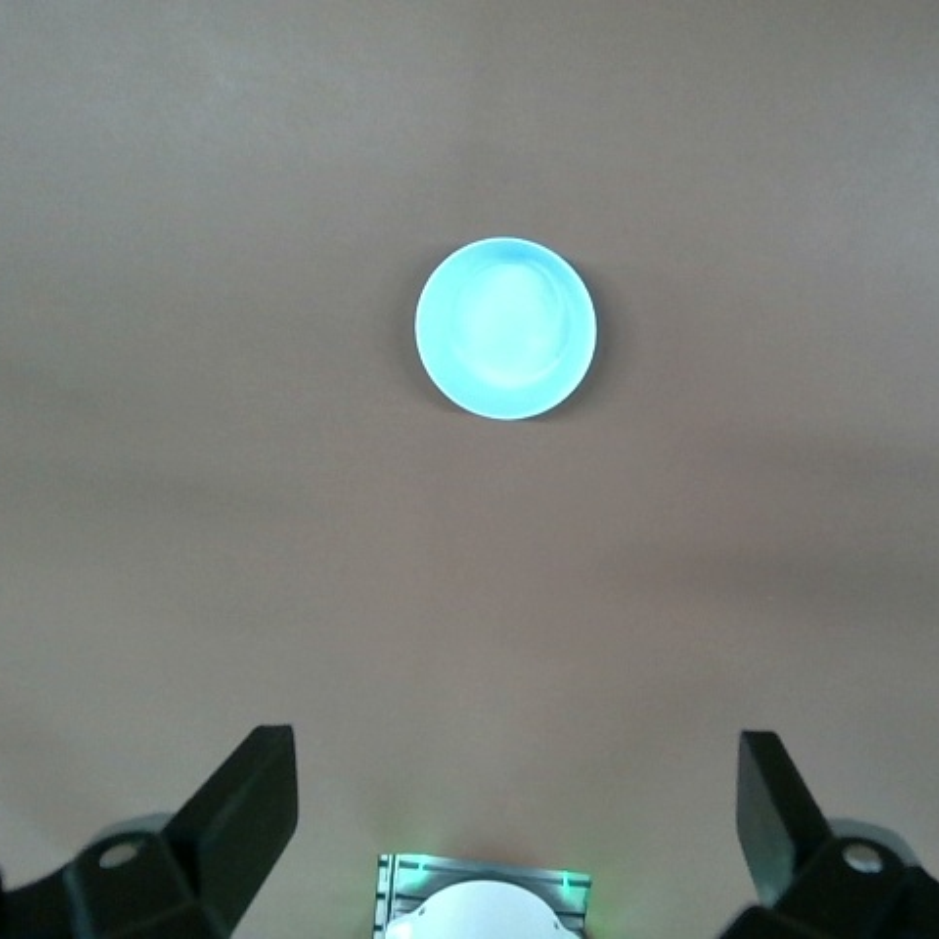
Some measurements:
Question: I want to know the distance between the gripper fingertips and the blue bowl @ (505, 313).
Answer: 0.413 meters

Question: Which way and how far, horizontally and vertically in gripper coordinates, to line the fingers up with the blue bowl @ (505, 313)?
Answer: left: 0.034 meters / up: 0.128 meters

